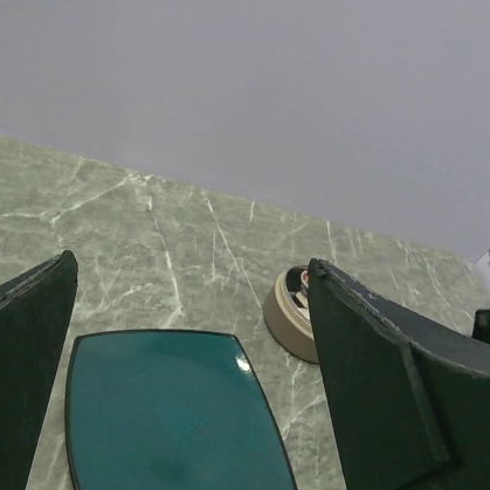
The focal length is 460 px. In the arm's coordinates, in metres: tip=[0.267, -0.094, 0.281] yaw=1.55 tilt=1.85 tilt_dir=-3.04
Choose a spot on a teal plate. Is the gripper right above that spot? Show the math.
Teal plate: pixel (167, 411)
Spot straight below the gripper: below the picture
Offset right in the picture ≈ 0.076 m
Offset up in the picture ≈ 0.120 m
Picture right, in the arm's axes = (cos(yaw), sin(yaw)) = (cos(1.55), sin(1.55)) = (0.021, 1.000)
Picture up, in the arm's axes = (-sin(yaw), cos(yaw)) = (-1.000, 0.021)
Move = offset right × picture right + offset up × picture up = 0.076 × (0.021, 1.000) + 0.120 × (-1.000, 0.021) = (-0.118, 0.079) m
Goal = tip + move = (0.267, -0.094) + (-0.118, 0.079) = (0.149, -0.015) m
Length of the move = √((-0.118)² + 0.079²) = 0.142 m
Lined up (within 0.02 m)? 0.142 ≥ 0.02, so no
